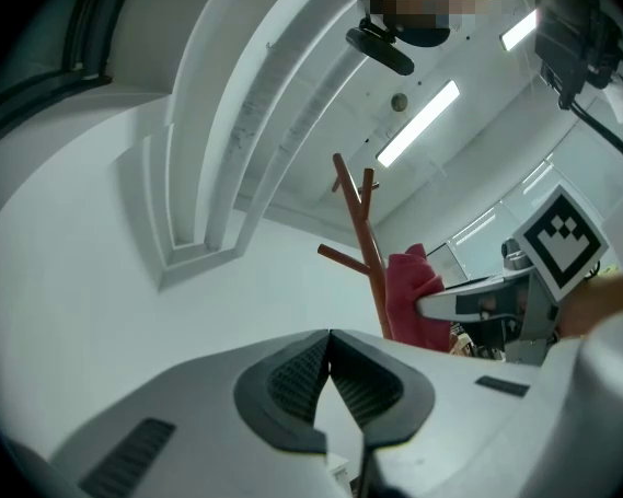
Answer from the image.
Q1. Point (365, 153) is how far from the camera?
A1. about 79.1in

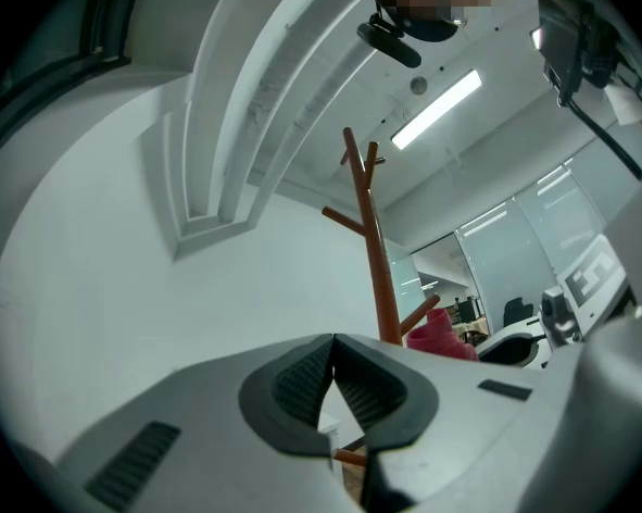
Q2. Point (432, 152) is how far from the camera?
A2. about 79.9in

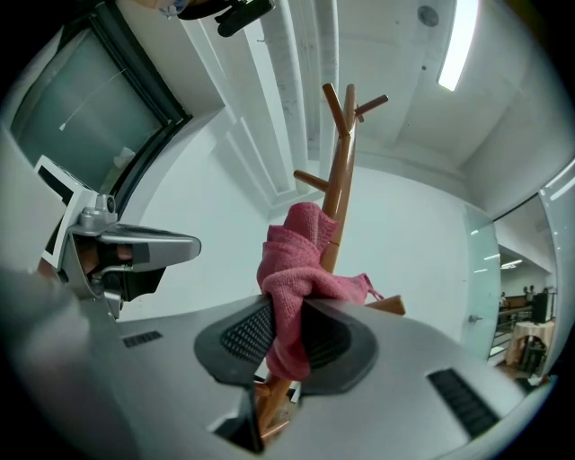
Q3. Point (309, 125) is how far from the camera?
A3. about 69.9in

